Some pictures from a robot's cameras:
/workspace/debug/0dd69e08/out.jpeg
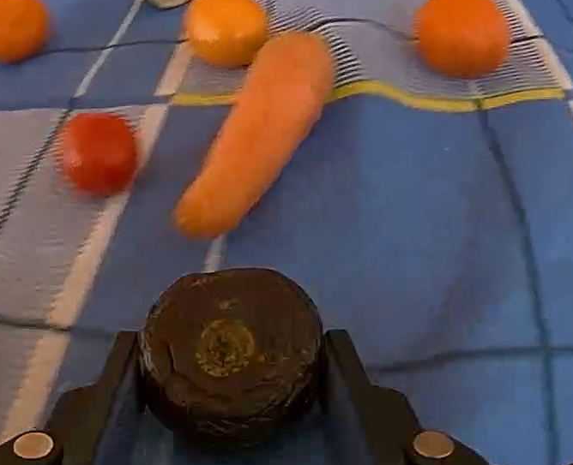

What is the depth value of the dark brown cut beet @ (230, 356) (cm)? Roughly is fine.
10 cm
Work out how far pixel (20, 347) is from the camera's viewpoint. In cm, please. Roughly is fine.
13 cm
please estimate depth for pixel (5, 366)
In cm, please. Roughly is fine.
13 cm
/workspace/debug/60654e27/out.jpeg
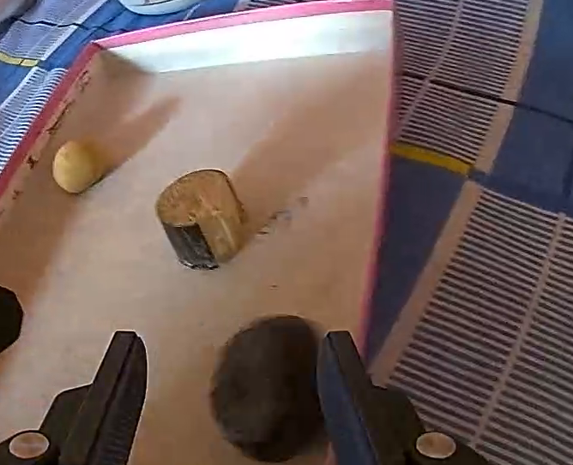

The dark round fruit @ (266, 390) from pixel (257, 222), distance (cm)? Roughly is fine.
8 cm
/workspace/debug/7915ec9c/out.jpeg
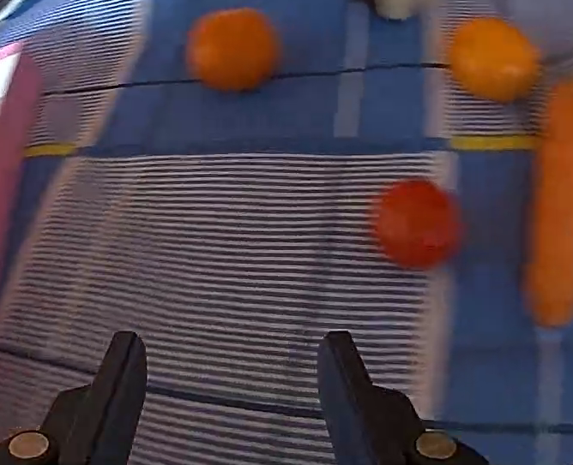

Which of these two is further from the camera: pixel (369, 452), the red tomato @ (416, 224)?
the red tomato @ (416, 224)
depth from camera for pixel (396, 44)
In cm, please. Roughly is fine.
24 cm
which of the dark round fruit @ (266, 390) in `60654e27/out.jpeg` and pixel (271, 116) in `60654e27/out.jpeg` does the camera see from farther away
pixel (271, 116) in `60654e27/out.jpeg`
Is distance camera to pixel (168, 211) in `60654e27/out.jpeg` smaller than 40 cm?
yep
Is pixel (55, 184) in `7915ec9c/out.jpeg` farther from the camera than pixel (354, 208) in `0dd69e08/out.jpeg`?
yep
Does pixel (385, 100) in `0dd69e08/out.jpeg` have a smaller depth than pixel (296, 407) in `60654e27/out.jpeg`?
nope
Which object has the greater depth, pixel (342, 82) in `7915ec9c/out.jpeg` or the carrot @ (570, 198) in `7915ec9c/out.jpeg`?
pixel (342, 82) in `7915ec9c/out.jpeg`
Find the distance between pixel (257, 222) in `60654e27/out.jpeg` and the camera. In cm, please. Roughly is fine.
21 cm
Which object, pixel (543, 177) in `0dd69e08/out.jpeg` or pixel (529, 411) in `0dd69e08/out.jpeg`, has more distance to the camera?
pixel (543, 177) in `0dd69e08/out.jpeg`
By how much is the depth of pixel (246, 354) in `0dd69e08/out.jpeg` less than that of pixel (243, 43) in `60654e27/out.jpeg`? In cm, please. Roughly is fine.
17 cm
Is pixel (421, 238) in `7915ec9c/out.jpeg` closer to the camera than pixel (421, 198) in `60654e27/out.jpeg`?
yep
